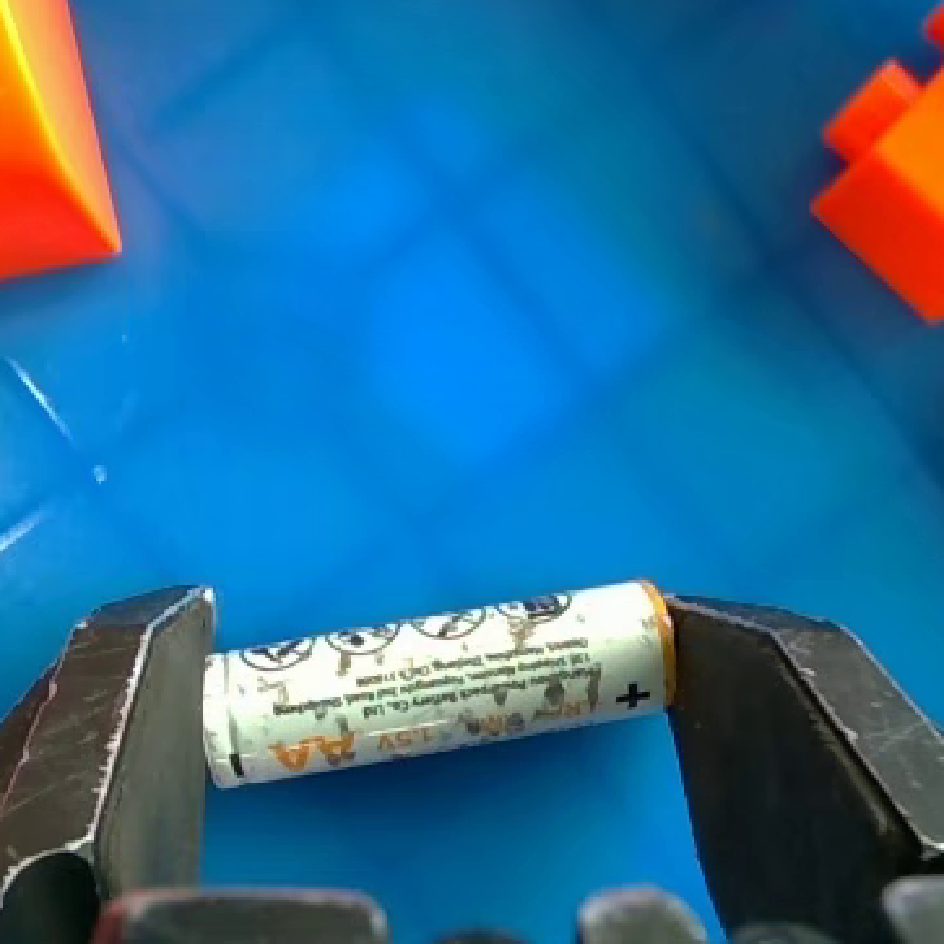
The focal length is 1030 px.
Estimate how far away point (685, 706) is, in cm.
10.5
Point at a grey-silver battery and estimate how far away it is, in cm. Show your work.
Pixel: (438, 680)
Endpoints: (426, 618), (448, 749)
Apparent size = √((448 − 426)² + (749 − 618)²) = 133 px
Real size ≈ 1.4 cm
Distance from the camera = focal length × real size / apparent size = 1030 × 1.4 / 133 = 10.8 cm
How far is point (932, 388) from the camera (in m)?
0.118
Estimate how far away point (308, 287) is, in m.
0.118
